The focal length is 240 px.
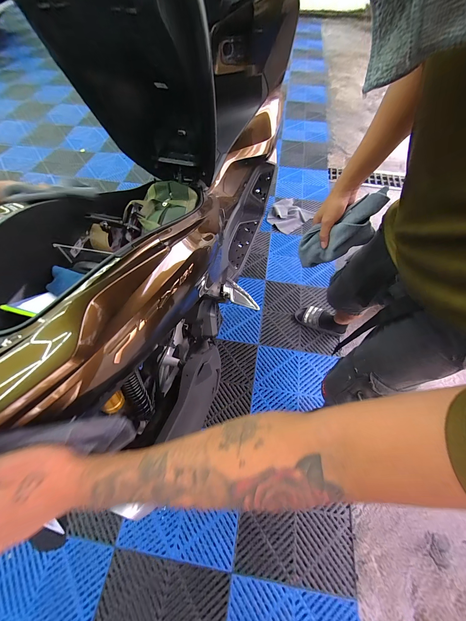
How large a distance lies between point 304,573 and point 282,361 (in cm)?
73.3

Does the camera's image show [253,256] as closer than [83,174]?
Yes

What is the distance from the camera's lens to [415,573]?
0.82 m

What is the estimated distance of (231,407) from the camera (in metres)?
1.06

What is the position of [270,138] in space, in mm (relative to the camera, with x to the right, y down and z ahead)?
(151, -691, 960)

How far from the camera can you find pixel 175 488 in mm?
222

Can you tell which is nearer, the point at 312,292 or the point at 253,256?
the point at 312,292

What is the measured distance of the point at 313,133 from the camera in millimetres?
2242

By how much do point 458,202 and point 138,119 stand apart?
77.8 cm

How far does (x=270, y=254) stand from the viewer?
1.52 metres

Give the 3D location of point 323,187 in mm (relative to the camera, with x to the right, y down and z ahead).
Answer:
(725, -988, 1920)

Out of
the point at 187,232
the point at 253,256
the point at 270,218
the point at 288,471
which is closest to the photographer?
the point at 288,471

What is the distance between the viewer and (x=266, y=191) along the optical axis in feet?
4.00

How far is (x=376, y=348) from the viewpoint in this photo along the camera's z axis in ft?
1.68

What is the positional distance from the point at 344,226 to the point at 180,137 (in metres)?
0.59

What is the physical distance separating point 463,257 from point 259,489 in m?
0.28

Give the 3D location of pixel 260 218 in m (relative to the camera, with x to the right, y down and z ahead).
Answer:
(0.143, -0.476, 1.241)

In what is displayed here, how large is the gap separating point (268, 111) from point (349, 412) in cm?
112.3

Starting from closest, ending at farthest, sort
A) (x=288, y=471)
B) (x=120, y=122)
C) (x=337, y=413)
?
(x=288, y=471)
(x=337, y=413)
(x=120, y=122)

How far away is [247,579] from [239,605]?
0.223 feet

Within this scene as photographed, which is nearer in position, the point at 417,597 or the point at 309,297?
the point at 417,597

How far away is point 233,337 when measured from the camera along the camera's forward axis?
48.19 inches

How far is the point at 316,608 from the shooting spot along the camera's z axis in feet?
2.57
